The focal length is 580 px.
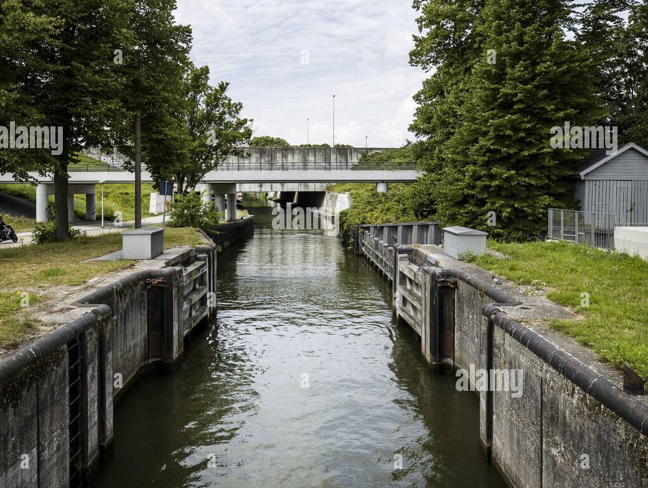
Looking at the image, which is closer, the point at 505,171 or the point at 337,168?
the point at 505,171

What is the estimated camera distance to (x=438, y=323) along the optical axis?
13.8 m

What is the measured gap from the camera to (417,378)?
528 inches

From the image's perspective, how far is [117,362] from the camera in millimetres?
11042

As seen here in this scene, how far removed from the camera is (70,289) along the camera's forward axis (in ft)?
36.7

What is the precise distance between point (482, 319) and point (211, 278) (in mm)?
12856

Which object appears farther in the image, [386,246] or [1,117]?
[386,246]

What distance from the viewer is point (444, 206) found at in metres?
25.1

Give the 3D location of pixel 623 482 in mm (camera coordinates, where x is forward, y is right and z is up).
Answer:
(5180, 2630, -2094)

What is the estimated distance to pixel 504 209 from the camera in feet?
74.6

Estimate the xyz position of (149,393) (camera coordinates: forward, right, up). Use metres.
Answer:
(12.23, -3.71, -3.17)

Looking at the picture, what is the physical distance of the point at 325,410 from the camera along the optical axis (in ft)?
37.0

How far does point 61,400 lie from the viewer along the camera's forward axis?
7404 millimetres

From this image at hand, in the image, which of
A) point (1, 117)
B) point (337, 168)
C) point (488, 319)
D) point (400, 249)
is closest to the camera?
point (488, 319)

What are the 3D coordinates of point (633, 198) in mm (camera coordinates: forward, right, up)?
(22716, 11864, 1728)

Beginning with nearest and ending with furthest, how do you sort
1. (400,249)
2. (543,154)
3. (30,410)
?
(30,410) < (400,249) < (543,154)

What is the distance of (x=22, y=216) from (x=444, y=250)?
38.1 m

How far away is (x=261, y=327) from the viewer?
17.9 meters

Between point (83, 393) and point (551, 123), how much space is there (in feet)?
66.6

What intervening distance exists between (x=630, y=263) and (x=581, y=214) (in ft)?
31.1

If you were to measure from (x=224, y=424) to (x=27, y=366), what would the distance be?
479 cm

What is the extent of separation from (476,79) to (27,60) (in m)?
16.8

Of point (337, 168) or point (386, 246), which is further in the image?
point (337, 168)
